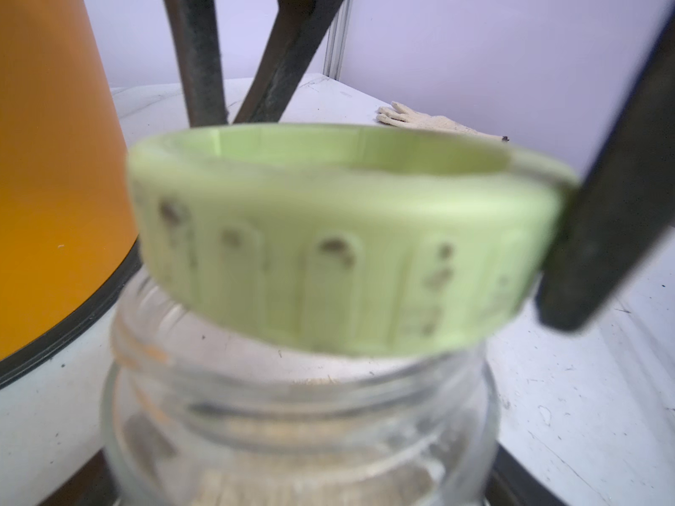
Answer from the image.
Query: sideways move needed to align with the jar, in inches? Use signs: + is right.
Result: -0.3
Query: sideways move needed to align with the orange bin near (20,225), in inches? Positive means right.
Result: -4.7
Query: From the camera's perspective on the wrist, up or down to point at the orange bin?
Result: up
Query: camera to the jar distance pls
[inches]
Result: 3.0
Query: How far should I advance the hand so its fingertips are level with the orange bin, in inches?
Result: 1.9
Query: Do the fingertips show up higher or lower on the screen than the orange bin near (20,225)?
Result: lower
